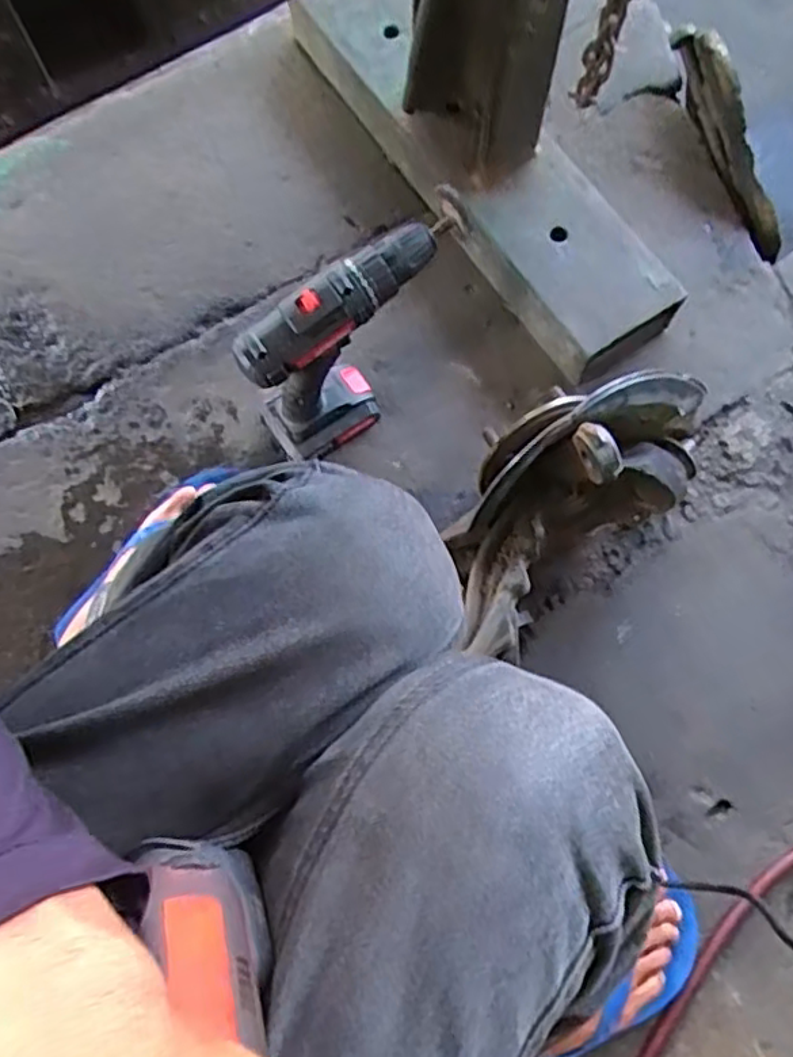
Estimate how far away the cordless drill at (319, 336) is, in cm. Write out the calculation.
Endpoints: (245, 377), (451, 219)
Real size ≈ 24.0 cm
Apparent size = √((451 - 245)² + (377 - 219)²) = 260 px
Focal length ≈ 760 px
Depth = focal length × real size / apparent size = 760 × 24.0 / 260 = 70.2 cm
